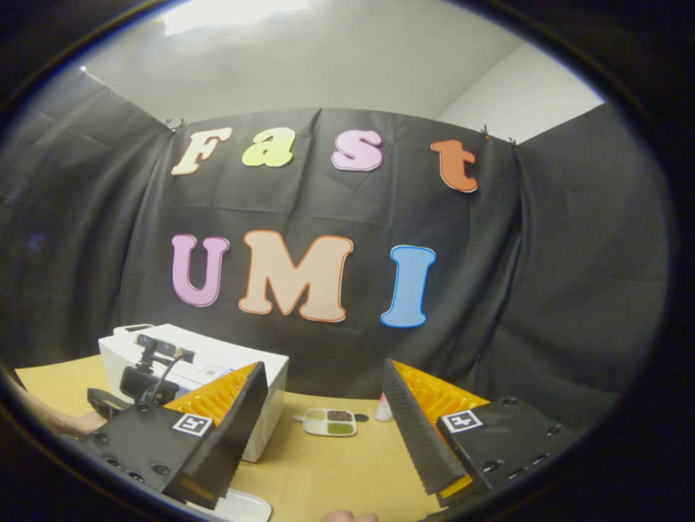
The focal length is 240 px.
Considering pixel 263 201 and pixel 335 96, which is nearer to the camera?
pixel 263 201

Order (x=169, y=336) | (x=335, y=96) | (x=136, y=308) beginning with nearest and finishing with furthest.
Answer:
1. (x=169, y=336)
2. (x=136, y=308)
3. (x=335, y=96)

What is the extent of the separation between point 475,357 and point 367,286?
0.575 meters

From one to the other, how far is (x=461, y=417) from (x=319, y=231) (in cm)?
73.6

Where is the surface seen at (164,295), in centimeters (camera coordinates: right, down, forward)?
(-74.7, 15.9, 73.0)

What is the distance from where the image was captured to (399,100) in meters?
1.636

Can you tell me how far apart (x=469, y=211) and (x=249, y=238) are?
0.825m

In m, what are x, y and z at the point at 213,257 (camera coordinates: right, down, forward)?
(-0.484, -0.019, 0.747)

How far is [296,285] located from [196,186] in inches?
25.12

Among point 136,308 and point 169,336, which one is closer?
point 169,336

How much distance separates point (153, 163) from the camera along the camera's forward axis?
0.784 m

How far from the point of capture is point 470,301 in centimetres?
75.4

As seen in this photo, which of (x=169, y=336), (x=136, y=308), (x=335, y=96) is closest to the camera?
(x=169, y=336)

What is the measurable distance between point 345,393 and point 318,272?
52.0 centimetres

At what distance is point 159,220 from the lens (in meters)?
0.757

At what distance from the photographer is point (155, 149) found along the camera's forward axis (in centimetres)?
76.8

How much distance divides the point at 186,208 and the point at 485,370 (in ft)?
4.703

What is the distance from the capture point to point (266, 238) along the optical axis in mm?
758

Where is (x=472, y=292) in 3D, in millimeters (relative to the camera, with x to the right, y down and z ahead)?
(456, 125, 753)

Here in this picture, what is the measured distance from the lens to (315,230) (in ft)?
2.511

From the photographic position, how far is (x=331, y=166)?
789 millimetres

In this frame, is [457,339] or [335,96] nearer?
[457,339]

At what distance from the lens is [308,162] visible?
0.789m
